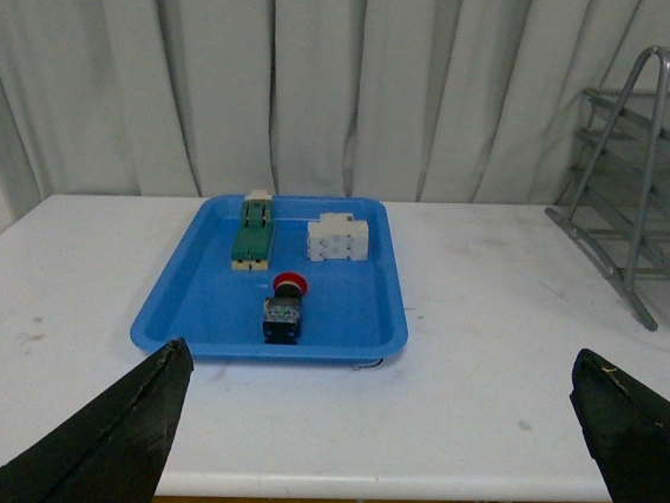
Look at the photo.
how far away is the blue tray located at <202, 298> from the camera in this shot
That's 54.2 cm.
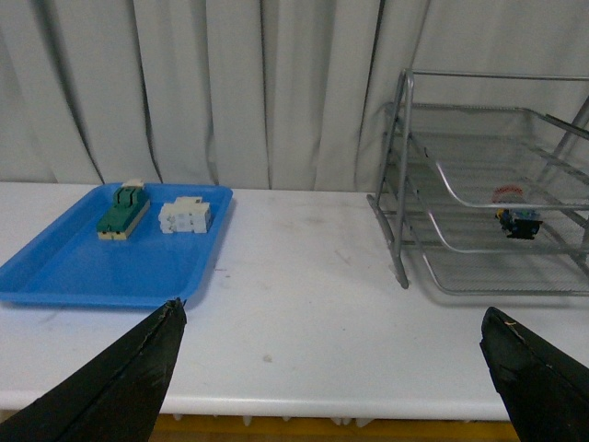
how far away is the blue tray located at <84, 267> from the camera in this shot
That's 54.6 cm.
